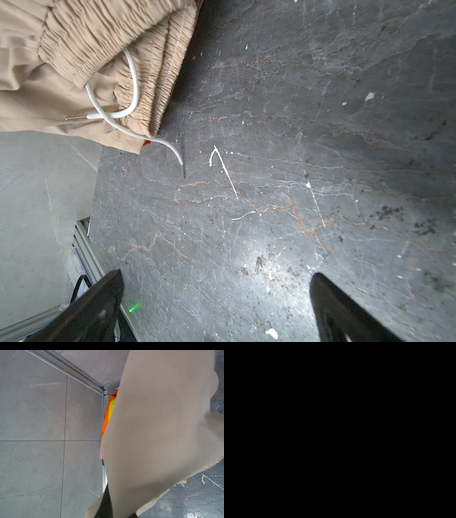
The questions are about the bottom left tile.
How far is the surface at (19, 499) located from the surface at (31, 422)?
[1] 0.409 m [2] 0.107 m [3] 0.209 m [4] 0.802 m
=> 3
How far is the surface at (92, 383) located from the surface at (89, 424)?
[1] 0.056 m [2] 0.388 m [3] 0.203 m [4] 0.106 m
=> 3
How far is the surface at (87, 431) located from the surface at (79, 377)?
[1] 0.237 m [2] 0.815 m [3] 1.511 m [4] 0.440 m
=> 1
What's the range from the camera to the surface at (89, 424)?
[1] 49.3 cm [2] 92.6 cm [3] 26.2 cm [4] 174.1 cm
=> 1
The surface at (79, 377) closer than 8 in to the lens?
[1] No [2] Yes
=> 1
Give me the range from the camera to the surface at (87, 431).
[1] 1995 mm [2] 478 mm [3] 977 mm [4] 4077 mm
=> 2
